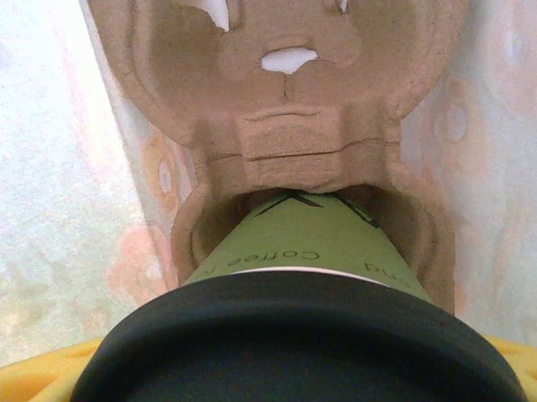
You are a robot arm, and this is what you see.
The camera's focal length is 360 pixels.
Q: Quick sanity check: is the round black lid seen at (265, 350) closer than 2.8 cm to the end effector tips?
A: nope
